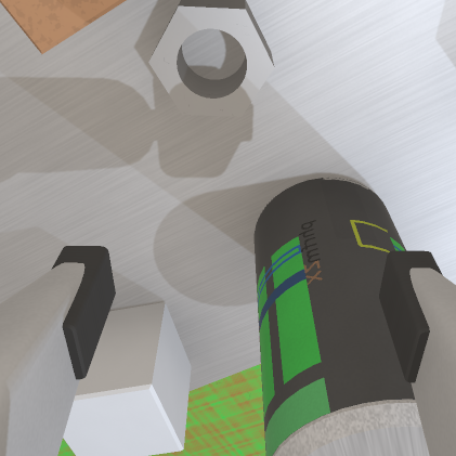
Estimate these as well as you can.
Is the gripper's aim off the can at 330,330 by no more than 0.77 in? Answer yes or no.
No.
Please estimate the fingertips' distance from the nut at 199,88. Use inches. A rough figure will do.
4
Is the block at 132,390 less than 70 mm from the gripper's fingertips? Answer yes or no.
No.
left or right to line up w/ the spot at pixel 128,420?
left
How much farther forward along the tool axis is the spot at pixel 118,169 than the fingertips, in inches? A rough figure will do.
4
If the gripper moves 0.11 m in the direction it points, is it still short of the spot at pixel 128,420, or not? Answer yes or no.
No.
